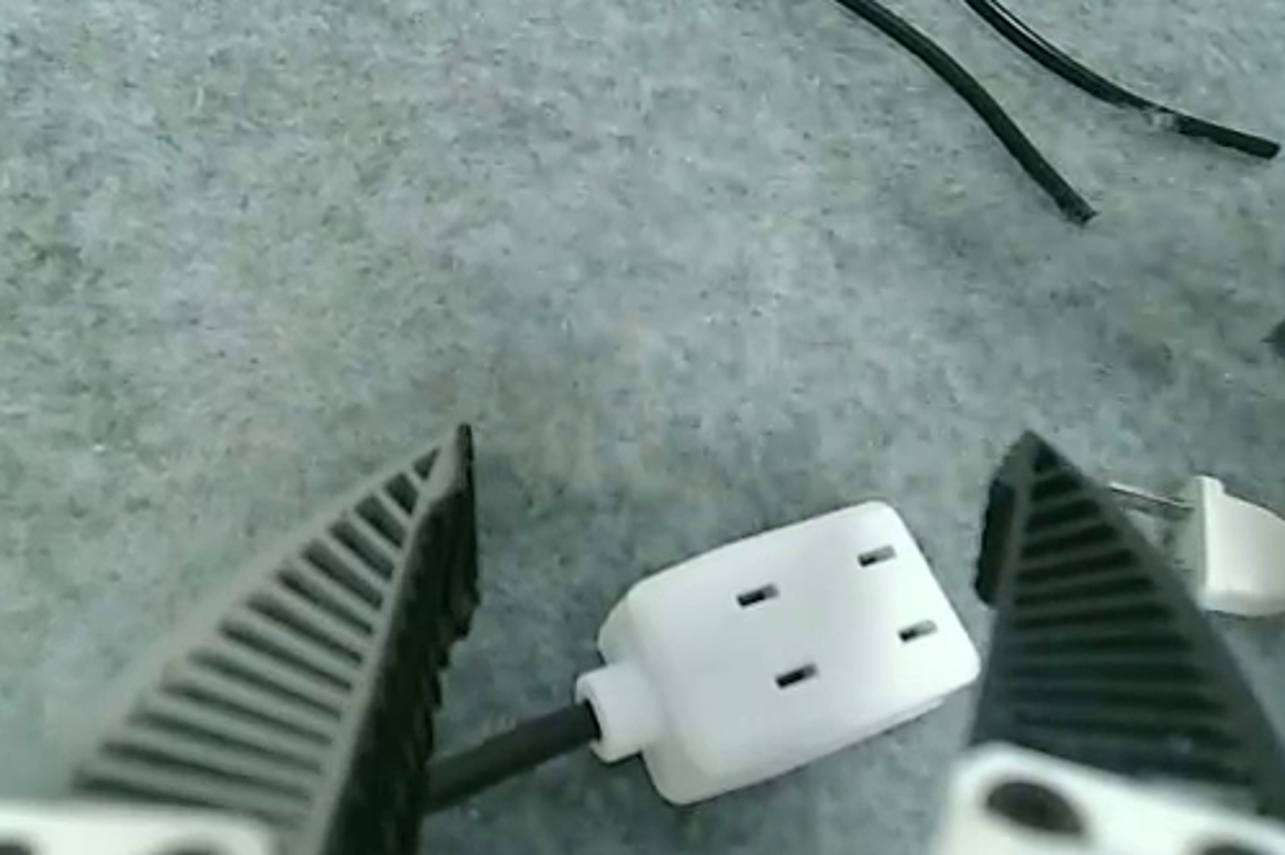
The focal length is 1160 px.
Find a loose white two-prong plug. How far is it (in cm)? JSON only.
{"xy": [1255, 549], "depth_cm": 21.0}
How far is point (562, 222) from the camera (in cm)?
22.6
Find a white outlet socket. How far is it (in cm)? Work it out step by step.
Position in the image: (791, 655)
Edges: (598, 721), (938, 585)
Size in pixels = √((938 - 598)² + (721 - 585)²) = 366 px
Real size ≈ 5.6 cm
Depth = focal length × real size / size in pixels = 1160 × 5.6 / 366 = 17.7 cm
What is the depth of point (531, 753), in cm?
15.5
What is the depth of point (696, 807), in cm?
16.7
